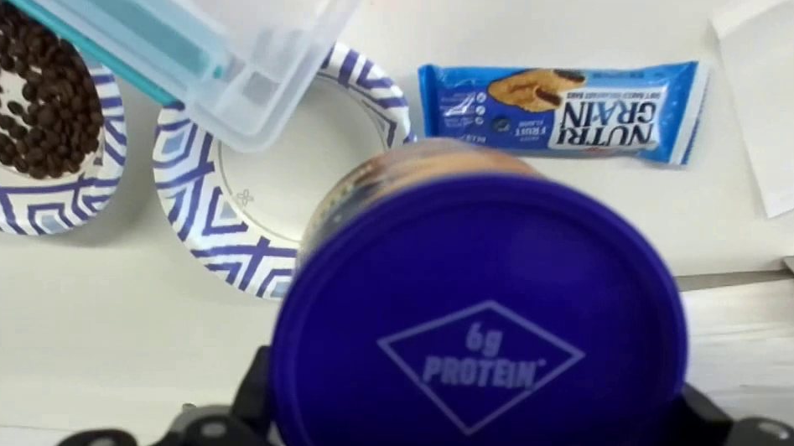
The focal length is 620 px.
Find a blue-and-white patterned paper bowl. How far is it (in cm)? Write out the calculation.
Position in the image: (240, 198)
Edges: (187, 245), (351, 49)
Size in the image = sqrt((351 - 187)^2 + (245 - 49)^2) = 256 px
Real size: about 14.0 cm
Distance from the camera = focal length * real size / size in the image = 620 * 14.0 / 256 = 33.9 cm
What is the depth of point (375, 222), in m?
0.115
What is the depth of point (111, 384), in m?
0.474
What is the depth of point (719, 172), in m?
0.326
